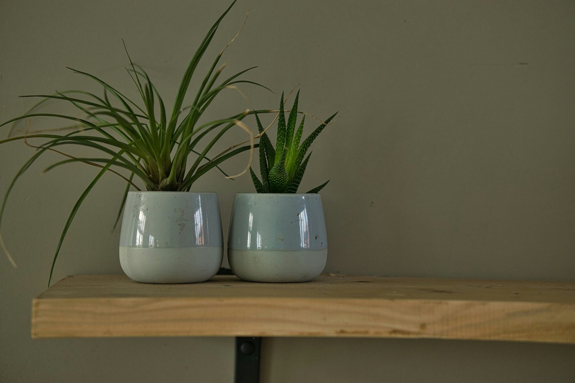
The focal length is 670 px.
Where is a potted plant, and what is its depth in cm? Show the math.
Position in the image: (279, 210)
Edges: (271, 281), (298, 92)
Apparent span = √((298 - 271)² + (281 - 92)²) = 191 px
Physical span ≈ 17.9 cm
Depth = focal length × physical span / apparent span = 670 × 17.9 / 191 = 62.8 cm
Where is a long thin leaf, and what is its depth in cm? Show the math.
Position in the image: (73, 215)
Edges: (47, 284), (120, 151)
Apparent span = √((120 - 47)² + (284 - 151)²) = 152 px
Physical span ≈ 13.7 cm
Depth = focal length × physical span / apparent span = 670 × 13.7 / 152 = 60.4 cm
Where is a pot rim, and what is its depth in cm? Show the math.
Position in the image: (166, 192)
Edges: (128, 192), (216, 193)
Apparent span = √((216 - 128)² + (193 - 192)²) = 88 px
Physical span ≈ 8.1 cm
Depth = focal length × physical span / apparent span = 670 × 8.1 / 88 = 61.7 cm
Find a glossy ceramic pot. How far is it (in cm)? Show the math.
Position in the image: (171, 237)
Edges: (119, 237), (222, 236)
Apparent span = √((222 - 119)² + (237 - 236)²) = 103 px
Physical span ≈ 9.3 cm
Depth = focal length × physical span / apparent span = 670 × 9.3 / 103 = 60.5 cm
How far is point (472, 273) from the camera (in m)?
0.729
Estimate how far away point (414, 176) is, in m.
0.735
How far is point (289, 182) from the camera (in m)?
0.648
